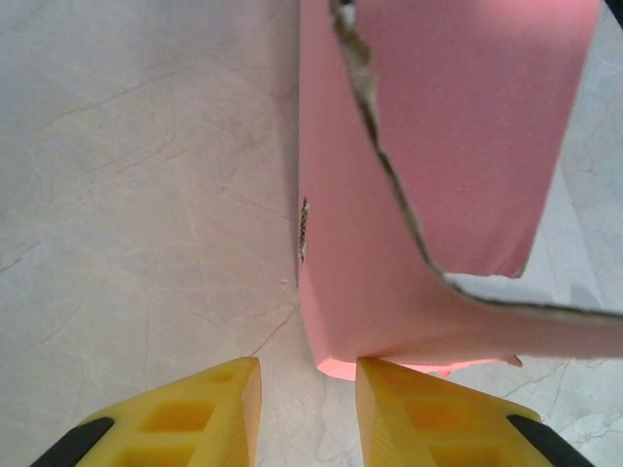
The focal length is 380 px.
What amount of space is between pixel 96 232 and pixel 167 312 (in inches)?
1.57

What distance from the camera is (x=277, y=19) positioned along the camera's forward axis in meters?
0.22

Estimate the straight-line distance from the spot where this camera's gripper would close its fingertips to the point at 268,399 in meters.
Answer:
0.06

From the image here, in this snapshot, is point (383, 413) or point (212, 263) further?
point (212, 263)

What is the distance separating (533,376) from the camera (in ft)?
0.62

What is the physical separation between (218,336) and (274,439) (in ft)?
0.14

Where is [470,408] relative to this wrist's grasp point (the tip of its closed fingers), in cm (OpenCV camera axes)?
(2.8, -0.5, -2.6)

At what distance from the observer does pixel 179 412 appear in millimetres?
71

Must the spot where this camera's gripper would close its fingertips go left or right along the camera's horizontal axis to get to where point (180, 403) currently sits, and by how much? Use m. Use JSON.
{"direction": "left", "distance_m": 0.024}

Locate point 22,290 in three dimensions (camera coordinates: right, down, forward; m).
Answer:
(-0.093, 0.018, 0.125)

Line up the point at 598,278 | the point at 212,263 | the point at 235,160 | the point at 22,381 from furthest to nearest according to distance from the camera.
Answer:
the point at 598,278
the point at 235,160
the point at 212,263
the point at 22,381

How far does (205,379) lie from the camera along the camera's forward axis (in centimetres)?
7.8

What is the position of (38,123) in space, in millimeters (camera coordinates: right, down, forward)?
(-104, -43, 147)

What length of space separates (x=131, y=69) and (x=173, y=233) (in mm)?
81

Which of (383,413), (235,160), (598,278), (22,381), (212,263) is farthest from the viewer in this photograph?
(598,278)

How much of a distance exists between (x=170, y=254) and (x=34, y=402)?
0.06 meters

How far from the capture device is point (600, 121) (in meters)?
0.31

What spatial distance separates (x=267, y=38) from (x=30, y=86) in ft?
0.38

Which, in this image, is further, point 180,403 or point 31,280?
point 31,280

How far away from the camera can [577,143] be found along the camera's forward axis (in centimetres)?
28.8

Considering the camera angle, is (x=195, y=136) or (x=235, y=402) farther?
(x=195, y=136)

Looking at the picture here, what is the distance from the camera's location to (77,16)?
171 mm

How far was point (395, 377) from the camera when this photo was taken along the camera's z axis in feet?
0.26

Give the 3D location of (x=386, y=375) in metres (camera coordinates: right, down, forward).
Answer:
(0.017, 0.029, 0.079)

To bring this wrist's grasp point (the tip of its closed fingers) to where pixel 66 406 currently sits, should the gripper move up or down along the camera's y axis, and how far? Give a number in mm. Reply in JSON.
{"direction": "down", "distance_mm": 18}

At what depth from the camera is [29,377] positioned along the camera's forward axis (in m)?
0.12

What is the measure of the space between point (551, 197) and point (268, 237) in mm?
200
